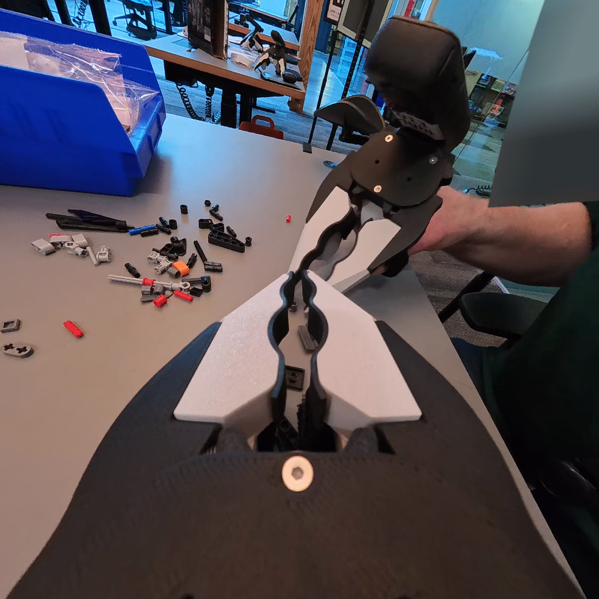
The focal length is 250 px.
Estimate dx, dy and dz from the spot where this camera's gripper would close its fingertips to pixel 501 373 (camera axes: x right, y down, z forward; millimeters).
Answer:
(230, 100, 135)

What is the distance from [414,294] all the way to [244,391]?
0.264 metres

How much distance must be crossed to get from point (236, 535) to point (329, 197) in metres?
0.221

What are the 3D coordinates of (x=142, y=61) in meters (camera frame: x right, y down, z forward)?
(-0.210, -0.319, 0.336)

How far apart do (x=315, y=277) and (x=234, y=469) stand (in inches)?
3.47

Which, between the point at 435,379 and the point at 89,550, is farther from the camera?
the point at 435,379

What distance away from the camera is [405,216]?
192mm

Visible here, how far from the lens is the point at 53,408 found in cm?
14.4

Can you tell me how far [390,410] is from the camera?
65mm

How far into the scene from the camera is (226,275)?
0.240m

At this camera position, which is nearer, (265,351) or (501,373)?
(265,351)

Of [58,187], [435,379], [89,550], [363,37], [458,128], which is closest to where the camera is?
[89,550]

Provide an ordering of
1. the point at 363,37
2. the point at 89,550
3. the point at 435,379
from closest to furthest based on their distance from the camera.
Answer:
1. the point at 89,550
2. the point at 435,379
3. the point at 363,37

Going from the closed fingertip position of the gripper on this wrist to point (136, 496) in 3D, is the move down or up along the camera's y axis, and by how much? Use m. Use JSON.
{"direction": "down", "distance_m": 0.052}

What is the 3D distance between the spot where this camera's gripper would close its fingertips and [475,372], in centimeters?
31.1

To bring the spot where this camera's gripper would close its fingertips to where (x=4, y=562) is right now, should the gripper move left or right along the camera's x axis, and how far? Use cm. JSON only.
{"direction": "left", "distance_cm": 12.4}

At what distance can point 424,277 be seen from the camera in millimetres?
1618

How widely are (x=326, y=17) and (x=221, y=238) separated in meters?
2.606

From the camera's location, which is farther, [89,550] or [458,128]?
[458,128]

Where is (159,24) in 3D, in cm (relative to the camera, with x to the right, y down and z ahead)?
(-235.2, -461.7, 422.4)

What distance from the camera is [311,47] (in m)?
2.927

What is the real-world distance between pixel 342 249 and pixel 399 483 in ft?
0.942

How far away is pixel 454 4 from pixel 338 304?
424.2 centimetres

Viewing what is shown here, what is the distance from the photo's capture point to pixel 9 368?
151mm

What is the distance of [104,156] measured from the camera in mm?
243

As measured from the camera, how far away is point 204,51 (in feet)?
4.385

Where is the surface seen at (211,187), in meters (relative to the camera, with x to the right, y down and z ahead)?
(-0.117, -0.149, 0.336)
